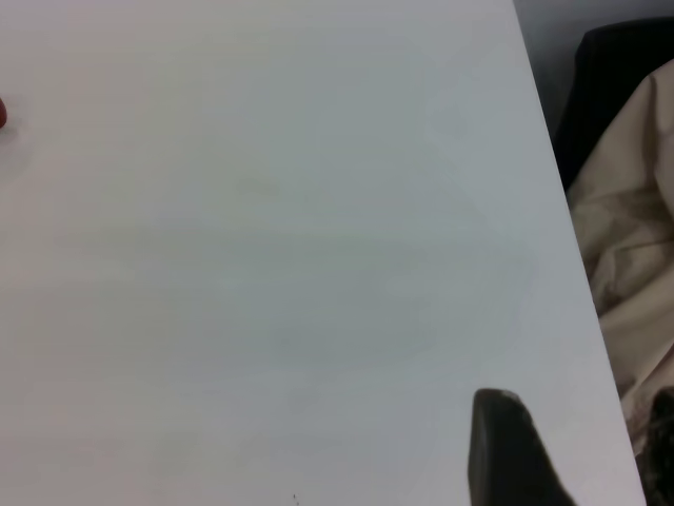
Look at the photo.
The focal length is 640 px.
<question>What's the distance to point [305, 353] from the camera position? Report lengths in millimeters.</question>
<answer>459 mm.</answer>
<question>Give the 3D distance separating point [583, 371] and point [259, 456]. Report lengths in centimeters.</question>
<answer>24 cm.</answer>
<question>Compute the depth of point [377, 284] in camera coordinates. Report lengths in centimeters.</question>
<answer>49 cm.</answer>
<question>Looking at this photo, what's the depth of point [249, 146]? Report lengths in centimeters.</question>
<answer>55 cm.</answer>
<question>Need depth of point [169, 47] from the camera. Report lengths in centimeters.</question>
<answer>60 cm.</answer>
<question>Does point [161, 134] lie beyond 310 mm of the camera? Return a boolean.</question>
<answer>True</answer>
